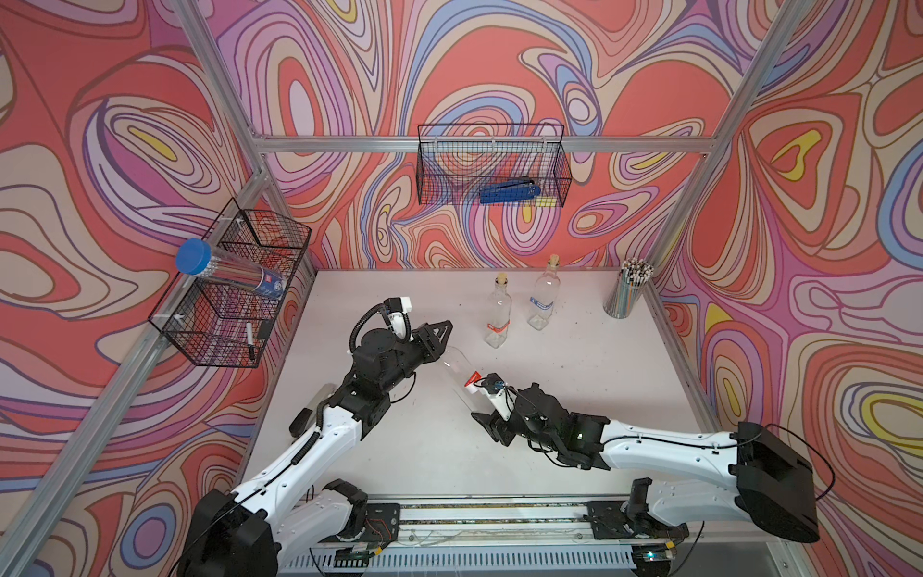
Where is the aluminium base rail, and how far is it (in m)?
(451, 521), 0.764 m
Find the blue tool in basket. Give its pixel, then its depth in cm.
(510, 191), 92.2 cm
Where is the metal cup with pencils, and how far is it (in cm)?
(619, 303), 105.7 cm
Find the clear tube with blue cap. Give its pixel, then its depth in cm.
(195, 256), 63.8 cm
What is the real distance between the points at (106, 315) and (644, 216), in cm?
128.9
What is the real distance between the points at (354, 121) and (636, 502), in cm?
105.3
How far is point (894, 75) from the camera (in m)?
0.543
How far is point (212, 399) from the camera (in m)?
0.791
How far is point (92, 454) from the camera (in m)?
0.503
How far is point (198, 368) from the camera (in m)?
0.734
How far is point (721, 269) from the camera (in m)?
0.916
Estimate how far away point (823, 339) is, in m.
0.654
